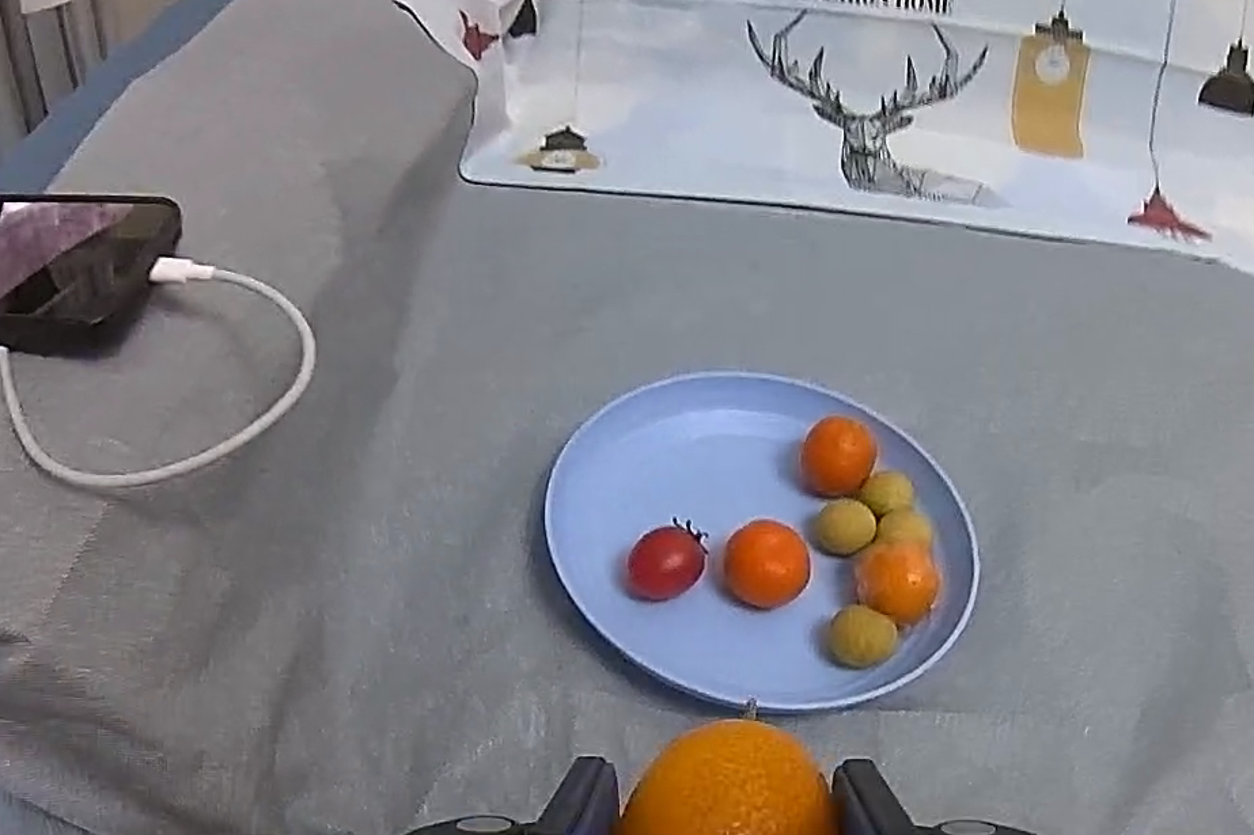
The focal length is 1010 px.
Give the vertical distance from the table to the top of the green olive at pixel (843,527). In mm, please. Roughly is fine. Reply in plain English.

It reaches 20mm.

